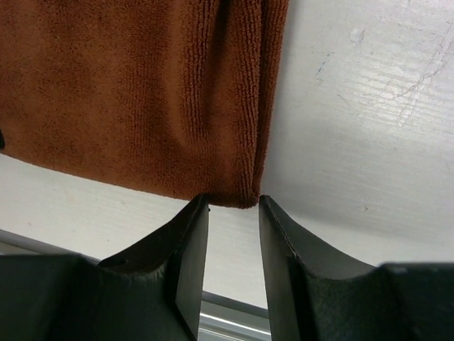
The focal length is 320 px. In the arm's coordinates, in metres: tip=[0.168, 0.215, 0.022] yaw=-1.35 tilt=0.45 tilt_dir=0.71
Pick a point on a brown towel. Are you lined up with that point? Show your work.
Brown towel: pixel (121, 74)
Going straight down, the gripper lands at: (233, 202)
Offset right in the image ≈ -0.049 m
Offset up in the image ≈ 0.056 m
Image right, in the arm's axes = (cos(yaw), sin(yaw)) = (cos(-1.35), sin(-1.35)) = (0.219, -0.976)
Image up, in the arm's axes = (-sin(yaw), cos(yaw)) = (0.976, 0.219)
Move = offset right * image right + offset up * image up = -0.049 * (0.219, -0.976) + 0.056 * (0.976, 0.219) = (0.044, 0.060) m
Goal = tip + move = (0.168, 0.215) + (0.044, 0.060) = (0.212, 0.275) m
Distance to move = sqrt(0.044^2 + 0.060^2) = 0.074 m
Lined up (within 0.02 m)? 0.074 >= 0.02, so no
